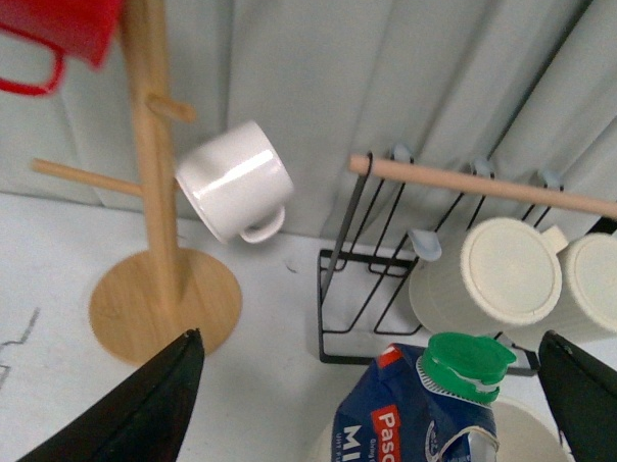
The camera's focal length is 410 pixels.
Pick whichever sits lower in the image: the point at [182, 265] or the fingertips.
The fingertips
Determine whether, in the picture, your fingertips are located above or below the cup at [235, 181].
Below
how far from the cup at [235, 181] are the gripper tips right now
About 19.6 centimeters
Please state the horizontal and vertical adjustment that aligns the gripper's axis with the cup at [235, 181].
Left 6.9 centimeters, then down 2.8 centimeters
